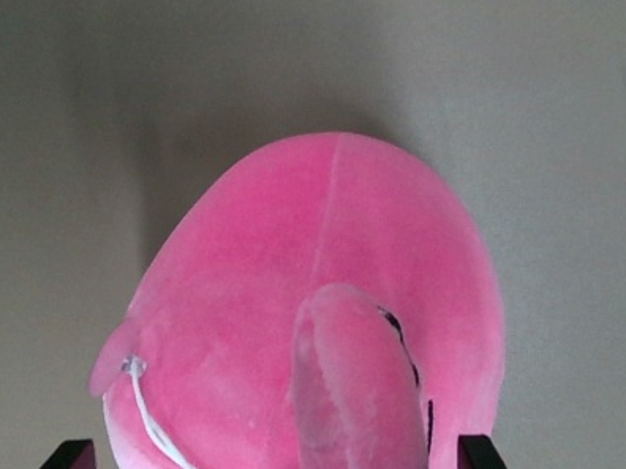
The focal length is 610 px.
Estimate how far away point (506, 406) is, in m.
0.314
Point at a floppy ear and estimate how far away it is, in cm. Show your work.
Position in the image: (362, 436)
Edge pixels: (299, 433), (420, 417)
Span in the image = √((420 − 299)² + (433 − 417)²) = 122 px
True span ≈ 2.8 cm
Depth = focal length × true span / span in the image = 610 × 2.8 / 122 = 14.0 cm
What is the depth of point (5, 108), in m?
0.320
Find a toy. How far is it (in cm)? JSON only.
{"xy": [299, 365], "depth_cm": 14.2}
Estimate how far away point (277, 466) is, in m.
0.168
